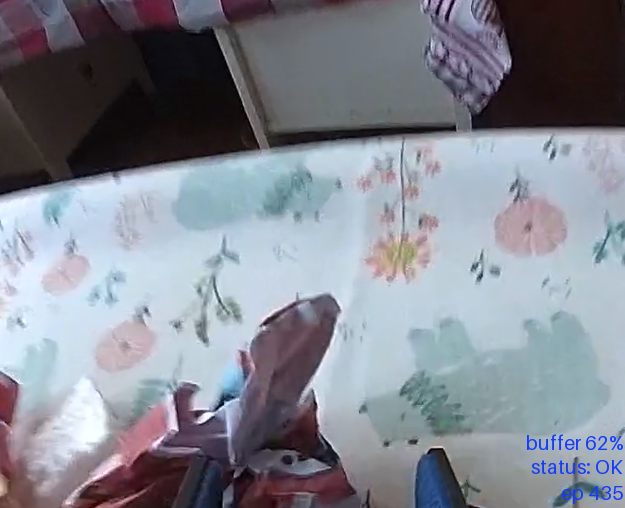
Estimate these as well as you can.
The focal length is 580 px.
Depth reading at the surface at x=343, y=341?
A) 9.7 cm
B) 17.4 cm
B
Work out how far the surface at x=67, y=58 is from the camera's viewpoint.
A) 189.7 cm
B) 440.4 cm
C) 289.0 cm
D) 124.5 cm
D
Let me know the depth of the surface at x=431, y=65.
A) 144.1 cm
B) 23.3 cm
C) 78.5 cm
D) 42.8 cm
C
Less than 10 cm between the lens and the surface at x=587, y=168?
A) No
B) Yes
A
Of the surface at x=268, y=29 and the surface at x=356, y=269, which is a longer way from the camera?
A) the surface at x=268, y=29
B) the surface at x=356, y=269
A
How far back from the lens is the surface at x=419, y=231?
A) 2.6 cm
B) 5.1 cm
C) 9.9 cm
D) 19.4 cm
D
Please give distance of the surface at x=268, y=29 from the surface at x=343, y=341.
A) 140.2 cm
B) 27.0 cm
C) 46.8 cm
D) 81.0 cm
D
